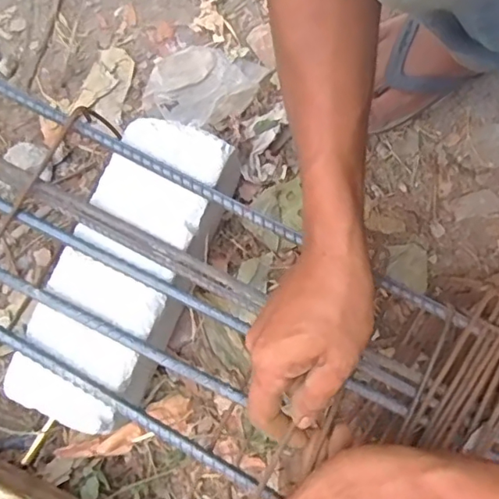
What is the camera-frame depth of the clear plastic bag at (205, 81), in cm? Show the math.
Edges: (145, 86), (259, 86)
Physical size across the line of sight ≈ 12.4 cm
Size in the image = 259 - 145 = 114 px
Focal length ≈ 540 px
Depth = focal length · physical size / size in the image = 540 · 12.4 / 114 = 58.7 cm
